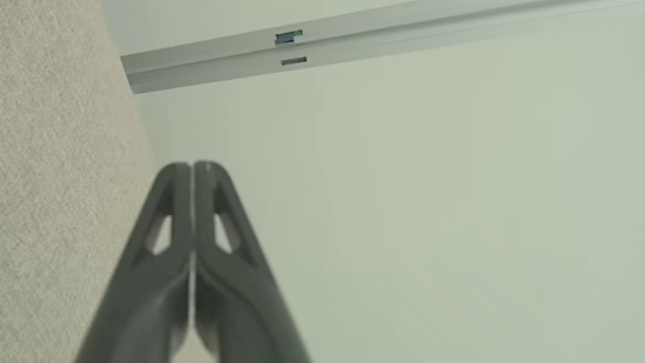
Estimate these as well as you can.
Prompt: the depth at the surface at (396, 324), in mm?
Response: 1150 mm

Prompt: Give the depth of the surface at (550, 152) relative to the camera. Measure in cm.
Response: 92.1 cm

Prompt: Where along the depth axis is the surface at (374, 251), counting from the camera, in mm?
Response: 1029 mm

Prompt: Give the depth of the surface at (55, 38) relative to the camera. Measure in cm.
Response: 29.7 cm

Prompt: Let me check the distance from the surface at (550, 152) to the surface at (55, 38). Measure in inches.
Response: 30.7 in

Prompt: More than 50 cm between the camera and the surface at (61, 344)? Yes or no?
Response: no

